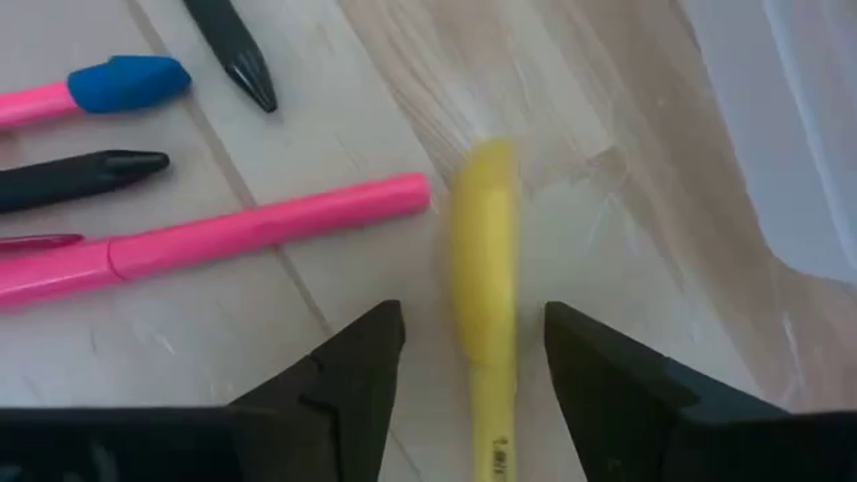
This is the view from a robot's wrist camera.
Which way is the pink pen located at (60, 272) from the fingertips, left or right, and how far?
Around 9 cm left.
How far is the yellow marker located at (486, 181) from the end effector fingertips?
About 3 cm straight-line.
